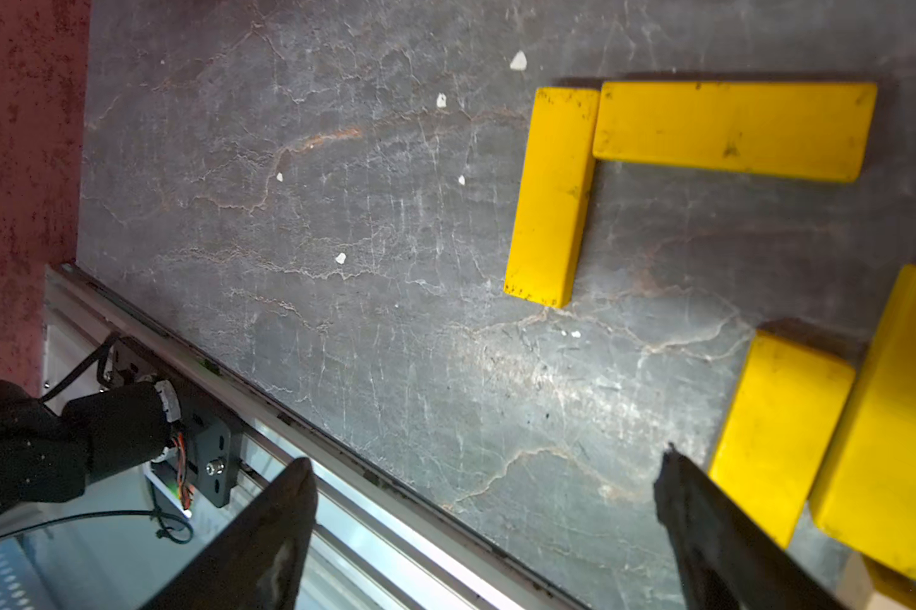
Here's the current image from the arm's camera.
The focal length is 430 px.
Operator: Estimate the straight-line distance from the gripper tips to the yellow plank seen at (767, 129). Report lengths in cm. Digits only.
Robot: 14.7
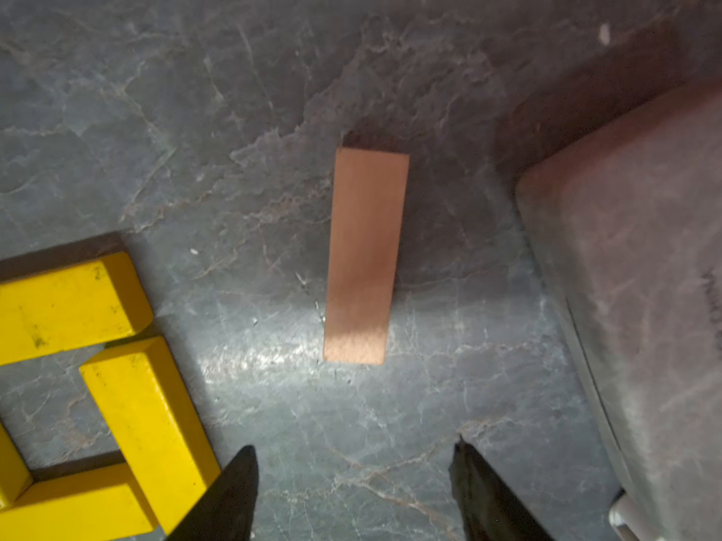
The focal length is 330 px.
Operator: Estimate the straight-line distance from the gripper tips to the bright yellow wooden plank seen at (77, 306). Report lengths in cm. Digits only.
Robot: 12.0
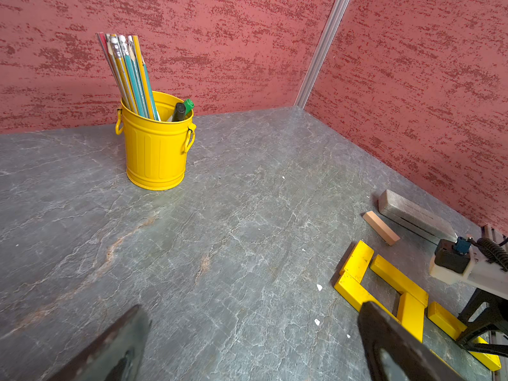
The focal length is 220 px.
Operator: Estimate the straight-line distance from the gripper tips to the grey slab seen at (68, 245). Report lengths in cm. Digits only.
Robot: 27.2
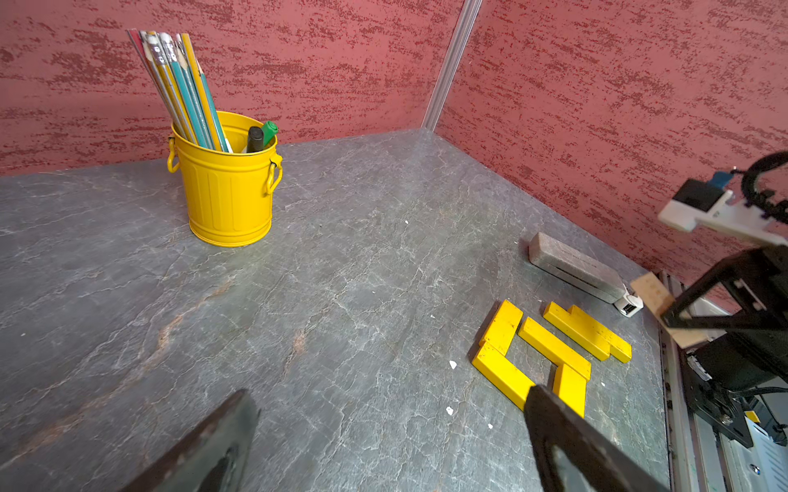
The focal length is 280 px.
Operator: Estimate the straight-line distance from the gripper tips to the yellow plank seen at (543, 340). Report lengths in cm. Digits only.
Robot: 34.6
